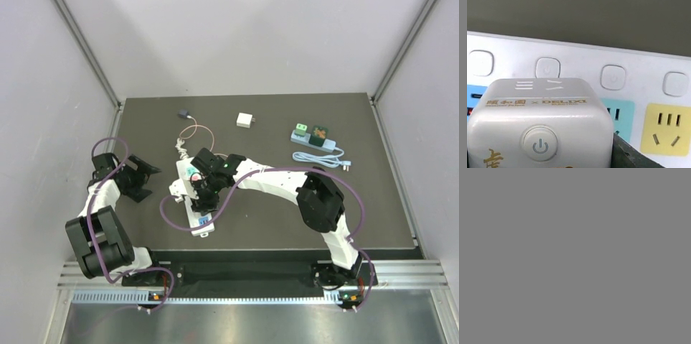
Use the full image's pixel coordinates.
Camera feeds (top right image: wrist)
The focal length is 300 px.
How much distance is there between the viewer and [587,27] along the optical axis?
0.217 metres

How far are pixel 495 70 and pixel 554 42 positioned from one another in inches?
1.59

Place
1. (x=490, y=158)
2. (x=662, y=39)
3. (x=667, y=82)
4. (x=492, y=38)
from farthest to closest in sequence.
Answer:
(x=662, y=39) > (x=667, y=82) > (x=492, y=38) > (x=490, y=158)

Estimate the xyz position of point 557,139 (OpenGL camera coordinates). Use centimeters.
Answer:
(-0.8, -2.1, -11.0)

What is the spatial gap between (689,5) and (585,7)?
0.077 meters

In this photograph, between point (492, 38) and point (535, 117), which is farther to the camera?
point (492, 38)

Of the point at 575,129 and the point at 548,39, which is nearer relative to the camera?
the point at 575,129

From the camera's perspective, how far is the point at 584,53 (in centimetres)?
18.8

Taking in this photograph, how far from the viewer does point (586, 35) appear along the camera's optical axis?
0.713ft

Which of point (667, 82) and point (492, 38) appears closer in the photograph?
point (492, 38)

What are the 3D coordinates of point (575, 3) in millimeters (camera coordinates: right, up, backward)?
(-3, 57, -214)

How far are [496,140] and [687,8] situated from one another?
0.180m

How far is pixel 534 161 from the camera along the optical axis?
0.359 ft

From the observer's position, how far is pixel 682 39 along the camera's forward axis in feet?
0.752

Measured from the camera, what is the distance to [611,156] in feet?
0.393

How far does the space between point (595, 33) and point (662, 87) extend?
0.061 meters

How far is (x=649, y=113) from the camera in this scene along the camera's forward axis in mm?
199

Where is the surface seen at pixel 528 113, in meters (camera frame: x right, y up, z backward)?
(-0.019, -0.011, -0.108)

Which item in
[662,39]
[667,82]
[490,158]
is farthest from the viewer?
[662,39]

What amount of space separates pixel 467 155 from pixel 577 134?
44 mm

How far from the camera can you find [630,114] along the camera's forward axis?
19.7 cm

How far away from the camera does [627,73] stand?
194mm

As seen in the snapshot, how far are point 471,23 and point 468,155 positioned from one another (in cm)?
12.1
